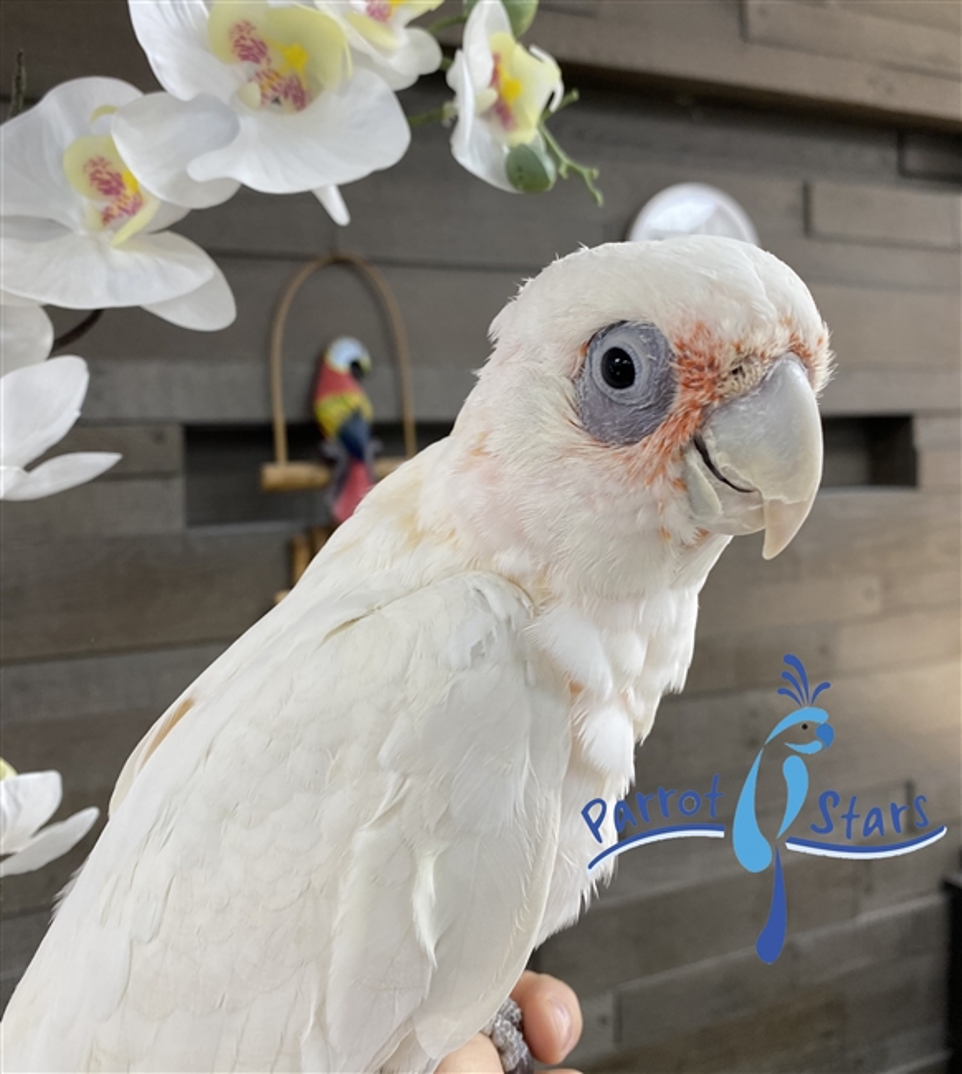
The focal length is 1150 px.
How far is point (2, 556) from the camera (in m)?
1.063
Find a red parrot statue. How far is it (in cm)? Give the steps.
Location: (346, 422)
Endpoints: (341, 336), (349, 516)
Apparent size = √((349 - 341)² + (516 - 336)²) = 180 px
Real size ≈ 18.0 cm
Distance from the camera = focal length · real size / apparent size = 1150 · 18.0 / 180 = 115.0 cm
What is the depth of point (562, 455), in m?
0.573
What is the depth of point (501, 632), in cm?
57.4
